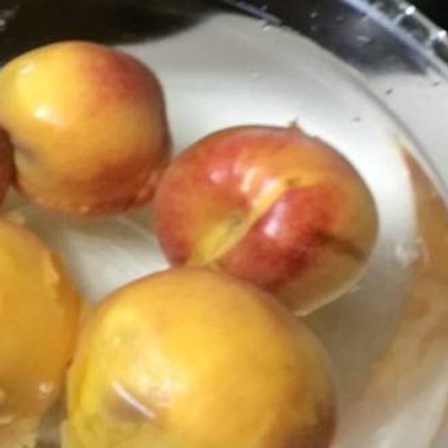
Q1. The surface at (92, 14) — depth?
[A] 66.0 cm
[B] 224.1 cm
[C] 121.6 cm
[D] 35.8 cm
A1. [A] 66.0 cm

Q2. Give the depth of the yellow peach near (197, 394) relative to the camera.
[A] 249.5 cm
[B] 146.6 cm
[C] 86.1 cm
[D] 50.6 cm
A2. [D] 50.6 cm

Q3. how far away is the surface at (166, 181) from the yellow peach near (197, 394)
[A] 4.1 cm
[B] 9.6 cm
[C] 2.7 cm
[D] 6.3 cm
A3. [B] 9.6 cm

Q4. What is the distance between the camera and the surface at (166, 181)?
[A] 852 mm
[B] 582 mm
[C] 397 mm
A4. [B] 582 mm

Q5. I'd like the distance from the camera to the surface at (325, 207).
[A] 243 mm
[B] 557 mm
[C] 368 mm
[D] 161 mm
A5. [B] 557 mm

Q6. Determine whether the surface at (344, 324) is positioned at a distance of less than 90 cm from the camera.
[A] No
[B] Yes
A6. [B] Yes

